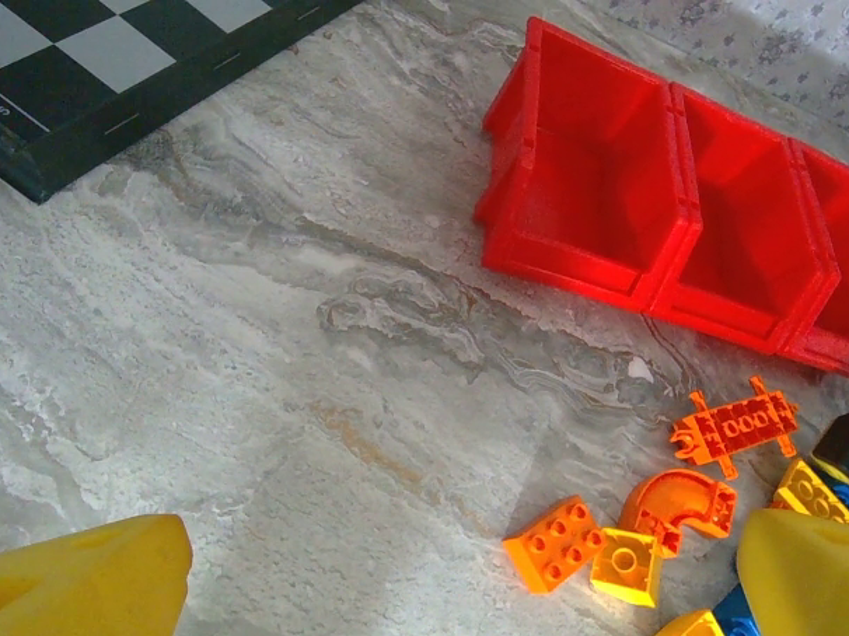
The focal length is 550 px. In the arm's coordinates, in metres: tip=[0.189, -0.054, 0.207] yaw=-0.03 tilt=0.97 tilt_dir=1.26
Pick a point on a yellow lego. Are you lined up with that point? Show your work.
Yellow lego: at (625, 570)
Spot straight below the gripper: (301, 586)
Error right in the picture: about 0.170 m
Error up in the picture: about 0.010 m
Picture right, in the arm's axes = (cos(yaw), sin(yaw)) = (cos(-0.03), sin(-0.03)) = (1.000, -0.030)
Picture up, in the arm's axes = (-sin(yaw), cos(yaw)) = (0.030, 1.000)
Move = error right * picture right + error up * picture up = 0.170 * (1.000, -0.030) + 0.010 * (0.030, 1.000) = (0.170, 0.005) m
Goal = tip + move = (0.189, -0.054) + (0.170, 0.005) = (0.359, -0.049) m
Length of the move = sqrt(0.170^2 + 0.005^2) = 0.170 m
Lined up (within 0.02 m)? 0.170 >= 0.02, so no
